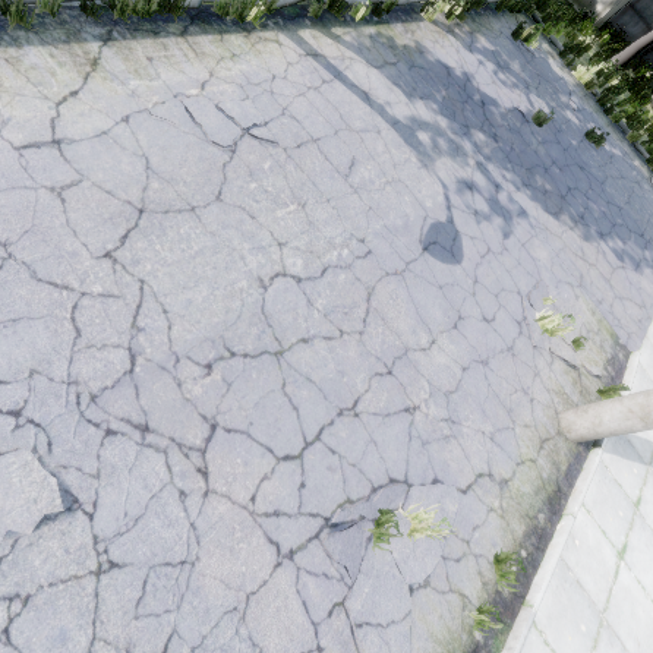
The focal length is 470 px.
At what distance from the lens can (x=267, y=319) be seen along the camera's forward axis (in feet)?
17.3

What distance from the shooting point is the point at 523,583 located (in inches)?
234

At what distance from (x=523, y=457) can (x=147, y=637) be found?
5.16m

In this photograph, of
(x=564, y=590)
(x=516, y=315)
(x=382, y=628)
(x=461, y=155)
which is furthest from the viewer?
(x=461, y=155)

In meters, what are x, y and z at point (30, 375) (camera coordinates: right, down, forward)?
(-2.48, 0.40, 3.72)

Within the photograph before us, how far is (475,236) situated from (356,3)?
5.43m

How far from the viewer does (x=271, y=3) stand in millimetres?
7353

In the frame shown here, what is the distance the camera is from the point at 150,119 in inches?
211

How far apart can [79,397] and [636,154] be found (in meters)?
17.4

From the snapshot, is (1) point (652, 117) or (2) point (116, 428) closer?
(2) point (116, 428)

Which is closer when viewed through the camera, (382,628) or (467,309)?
(382,628)

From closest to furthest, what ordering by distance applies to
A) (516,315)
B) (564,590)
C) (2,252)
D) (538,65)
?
(2,252) → (564,590) → (516,315) → (538,65)

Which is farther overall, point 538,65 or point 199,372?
point 538,65

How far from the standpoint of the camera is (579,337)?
854 cm

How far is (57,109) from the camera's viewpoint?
4.70 metres

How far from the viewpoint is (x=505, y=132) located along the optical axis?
10.8 m

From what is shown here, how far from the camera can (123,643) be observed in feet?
11.5

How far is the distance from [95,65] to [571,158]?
11.4 m

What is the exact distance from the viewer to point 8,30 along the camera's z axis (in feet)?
15.4

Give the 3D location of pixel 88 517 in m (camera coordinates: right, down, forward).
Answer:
(-1.88, 1.49, 3.63)

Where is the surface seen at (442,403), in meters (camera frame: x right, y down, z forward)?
(1.47, 0.97, 6.33)

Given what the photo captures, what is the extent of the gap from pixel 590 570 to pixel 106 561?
20.0 feet

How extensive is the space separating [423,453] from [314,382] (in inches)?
64.4
